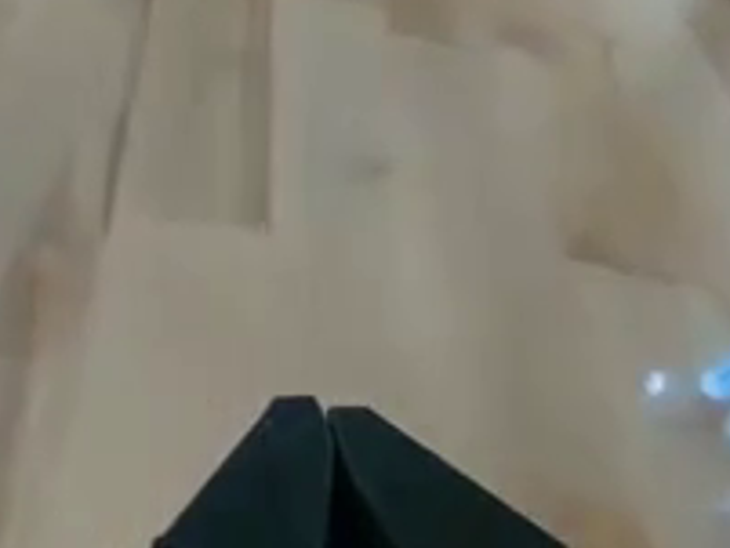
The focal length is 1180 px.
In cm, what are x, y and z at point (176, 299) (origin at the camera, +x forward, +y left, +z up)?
(26.3, 4.3, -0.6)

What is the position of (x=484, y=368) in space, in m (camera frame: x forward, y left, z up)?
(0.274, -0.026, -0.021)

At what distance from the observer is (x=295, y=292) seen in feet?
0.90

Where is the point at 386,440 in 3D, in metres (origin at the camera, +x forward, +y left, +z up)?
(0.099, -0.001, -0.014)

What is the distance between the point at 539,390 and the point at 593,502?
30 millimetres

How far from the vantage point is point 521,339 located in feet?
0.93

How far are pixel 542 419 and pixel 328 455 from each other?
0.591 ft

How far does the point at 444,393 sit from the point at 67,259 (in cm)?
9.0

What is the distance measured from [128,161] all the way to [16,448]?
0.09 m

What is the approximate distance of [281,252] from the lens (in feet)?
0.93

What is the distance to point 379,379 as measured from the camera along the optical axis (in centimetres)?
26.4

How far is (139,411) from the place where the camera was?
0.24 metres

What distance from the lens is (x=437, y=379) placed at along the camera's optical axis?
26.8 centimetres

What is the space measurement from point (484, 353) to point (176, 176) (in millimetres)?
87

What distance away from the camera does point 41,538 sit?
21.3 cm

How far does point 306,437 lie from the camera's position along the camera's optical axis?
0.10 m

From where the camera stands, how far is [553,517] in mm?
250

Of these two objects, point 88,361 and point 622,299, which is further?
point 622,299
